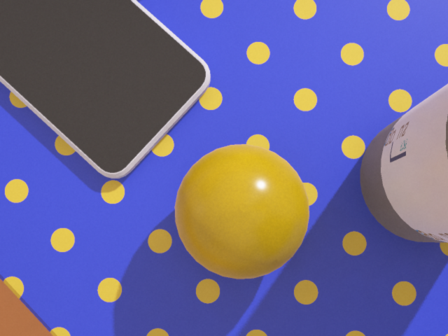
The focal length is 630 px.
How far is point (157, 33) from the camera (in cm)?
29.6
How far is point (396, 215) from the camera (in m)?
0.258
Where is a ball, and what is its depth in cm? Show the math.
Position in the image: (241, 211)
Opposite edges: (175, 211), (309, 211)
Span in pixels = 309 - 175 = 134 px
Real span ~ 5.4 cm
Depth = focal length * real span / span in pixels = 630 * 5.4 / 134 = 25.4 cm
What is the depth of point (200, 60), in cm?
29.4
